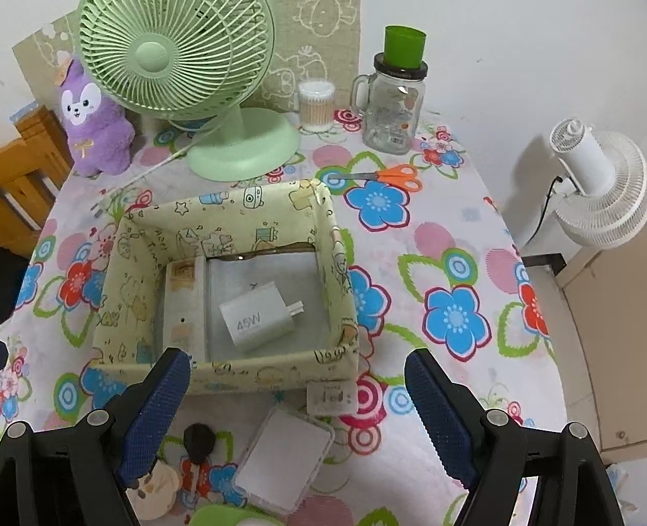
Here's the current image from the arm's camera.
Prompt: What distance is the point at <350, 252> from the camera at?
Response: The point at <350, 252> has a depth from the camera of 357 millimeters.

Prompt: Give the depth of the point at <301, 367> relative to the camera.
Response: The point at <301, 367> lies at roughly 193 millimeters from the camera.

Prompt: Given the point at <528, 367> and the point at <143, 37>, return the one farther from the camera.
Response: For the point at <528, 367> versus the point at <143, 37>, the deeper object is the point at <528, 367>.

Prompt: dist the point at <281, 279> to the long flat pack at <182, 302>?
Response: Straight-line distance, the point at <281, 279> to the long flat pack at <182, 302>: 105 millimeters.

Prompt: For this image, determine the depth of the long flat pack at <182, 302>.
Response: The distance between the lens and the long flat pack at <182, 302> is 285 millimeters.

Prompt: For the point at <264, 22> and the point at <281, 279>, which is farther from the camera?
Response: Measured from the camera, the farther of the point at <264, 22> and the point at <281, 279> is the point at <281, 279>.

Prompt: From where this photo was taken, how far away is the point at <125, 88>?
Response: The point at <125, 88> appears at a camera distance of 249 millimeters.

